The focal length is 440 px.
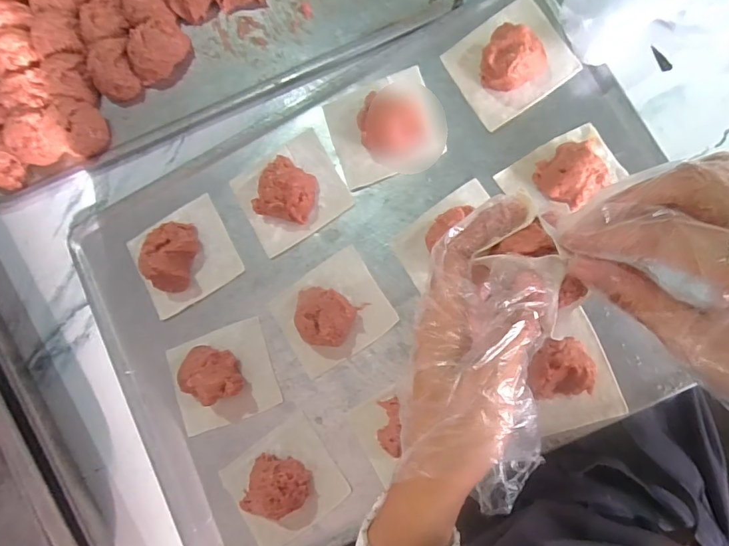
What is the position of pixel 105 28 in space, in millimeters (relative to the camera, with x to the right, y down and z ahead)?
(-222, -210, 415)

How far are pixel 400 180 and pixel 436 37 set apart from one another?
0.118 meters

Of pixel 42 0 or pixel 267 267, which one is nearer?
pixel 267 267

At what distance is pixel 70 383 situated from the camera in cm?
40.2

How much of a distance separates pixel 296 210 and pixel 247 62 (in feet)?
0.486

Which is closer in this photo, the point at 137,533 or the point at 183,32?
the point at 137,533

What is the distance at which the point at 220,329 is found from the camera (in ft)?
1.233

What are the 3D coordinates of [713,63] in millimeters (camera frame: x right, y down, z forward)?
(257, -154, 313)

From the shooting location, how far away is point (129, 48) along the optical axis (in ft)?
1.317

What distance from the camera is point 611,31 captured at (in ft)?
1.015

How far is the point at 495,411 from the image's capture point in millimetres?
185

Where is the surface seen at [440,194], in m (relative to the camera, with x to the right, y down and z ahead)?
(0.061, -0.061, 0.348)

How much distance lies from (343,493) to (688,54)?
1.370 ft

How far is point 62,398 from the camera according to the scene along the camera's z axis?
401mm

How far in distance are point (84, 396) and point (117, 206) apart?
0.169 meters

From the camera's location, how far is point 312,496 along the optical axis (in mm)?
335

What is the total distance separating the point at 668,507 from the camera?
31.9 centimetres

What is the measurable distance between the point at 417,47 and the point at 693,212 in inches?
10.59

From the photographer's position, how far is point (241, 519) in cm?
34.5

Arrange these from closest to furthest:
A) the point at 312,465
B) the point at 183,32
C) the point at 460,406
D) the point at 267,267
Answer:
the point at 460,406 → the point at 312,465 → the point at 267,267 → the point at 183,32

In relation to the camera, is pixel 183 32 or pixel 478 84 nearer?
pixel 478 84

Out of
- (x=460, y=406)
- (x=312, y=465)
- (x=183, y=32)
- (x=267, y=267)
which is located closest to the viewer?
(x=460, y=406)

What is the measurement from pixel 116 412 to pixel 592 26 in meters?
0.478
